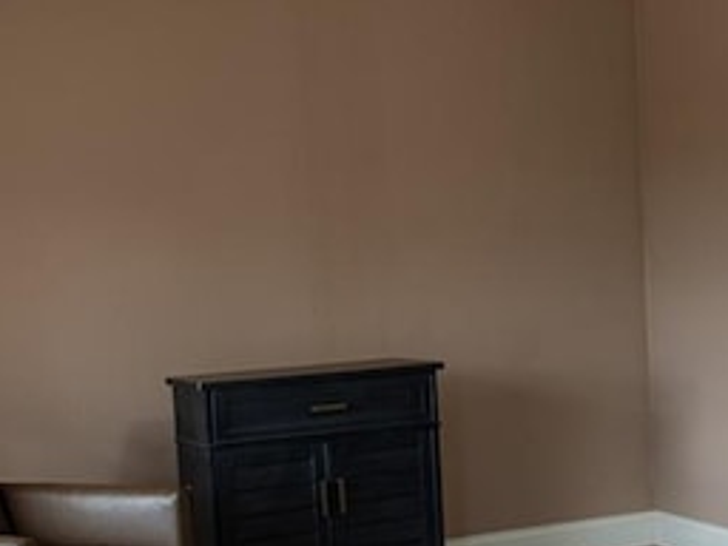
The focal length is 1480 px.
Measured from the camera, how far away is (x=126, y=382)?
15.7ft

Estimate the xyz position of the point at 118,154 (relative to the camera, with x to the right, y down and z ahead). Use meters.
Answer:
(-0.77, -0.37, 4.78)

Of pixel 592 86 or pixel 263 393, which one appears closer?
pixel 263 393

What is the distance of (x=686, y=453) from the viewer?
5.27 m

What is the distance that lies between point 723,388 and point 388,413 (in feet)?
4.30

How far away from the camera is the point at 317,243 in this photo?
5038 millimetres

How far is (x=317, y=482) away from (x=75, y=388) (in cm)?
87

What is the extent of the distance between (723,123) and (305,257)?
1.49m

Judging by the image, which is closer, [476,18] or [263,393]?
[263,393]

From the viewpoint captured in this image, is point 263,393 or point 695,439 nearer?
point 263,393

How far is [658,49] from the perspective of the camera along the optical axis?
17.6ft

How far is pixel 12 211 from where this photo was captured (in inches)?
183

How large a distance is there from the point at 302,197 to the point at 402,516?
117 centimetres

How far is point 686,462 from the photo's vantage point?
5.27 m

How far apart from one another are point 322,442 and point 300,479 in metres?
0.13

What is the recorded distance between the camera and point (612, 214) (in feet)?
17.8

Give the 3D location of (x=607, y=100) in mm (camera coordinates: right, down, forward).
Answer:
(890, -628, 5438)

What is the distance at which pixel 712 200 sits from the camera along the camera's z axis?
5.10 metres

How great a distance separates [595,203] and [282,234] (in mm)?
1200

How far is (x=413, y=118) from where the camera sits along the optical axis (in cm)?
518

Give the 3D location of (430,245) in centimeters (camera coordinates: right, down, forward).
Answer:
(23, -9, 519)
